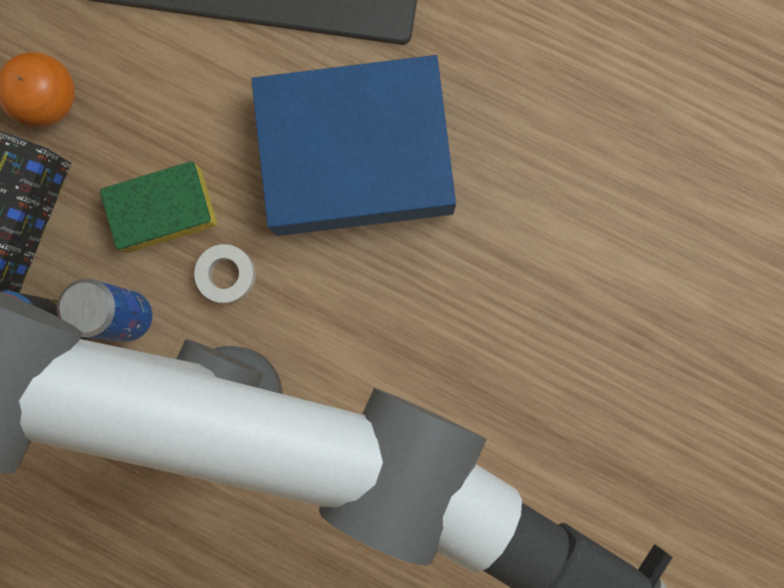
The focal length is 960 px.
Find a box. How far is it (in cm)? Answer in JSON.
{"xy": [354, 145], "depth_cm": 94.0}
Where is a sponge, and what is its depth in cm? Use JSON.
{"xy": [158, 207], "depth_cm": 96.8}
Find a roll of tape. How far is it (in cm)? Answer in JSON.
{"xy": [209, 265], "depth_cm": 97.9}
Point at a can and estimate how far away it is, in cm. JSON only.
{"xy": [105, 311], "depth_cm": 86.2}
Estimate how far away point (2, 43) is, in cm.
102.2
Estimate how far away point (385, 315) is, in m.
0.990
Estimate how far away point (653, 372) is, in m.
0.980
